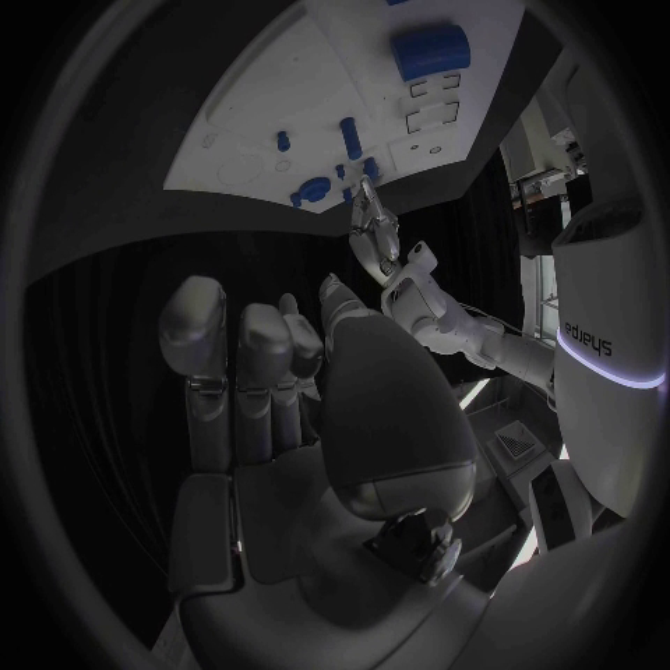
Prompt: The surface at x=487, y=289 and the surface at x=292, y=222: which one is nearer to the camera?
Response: The surface at x=292, y=222, by the look of it.

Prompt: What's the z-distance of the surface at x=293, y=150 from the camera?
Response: About 18.3cm.

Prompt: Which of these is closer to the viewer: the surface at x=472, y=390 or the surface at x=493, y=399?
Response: The surface at x=472, y=390 is nearer the lens.

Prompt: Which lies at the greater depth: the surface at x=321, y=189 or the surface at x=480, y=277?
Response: Probably the surface at x=480, y=277.

